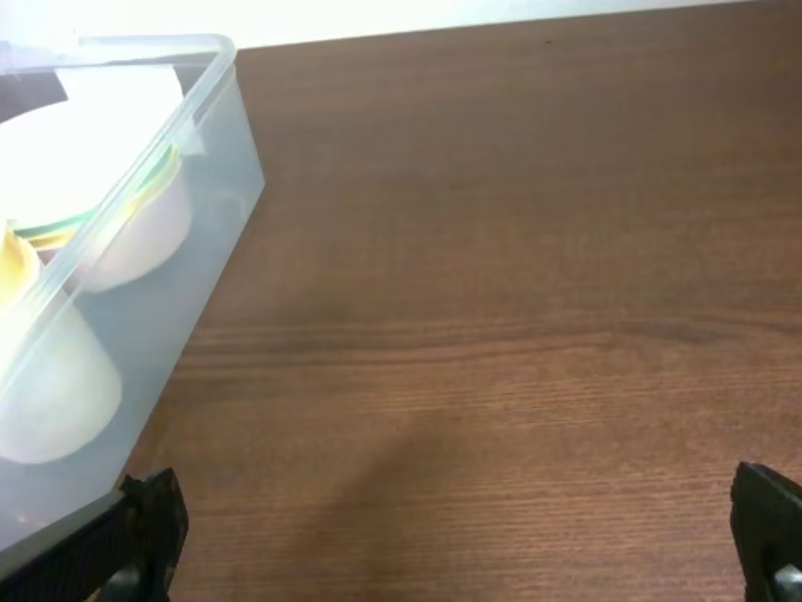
[request] How much reach is still needed along the approach axis to get level with the container seen at (87, 139), in centimeters? No need to be exact.
[reply] 26 centimetres more.
[request] left or right of the jaws: the container seen at (87, 139)
[reply] From what I can see, left.
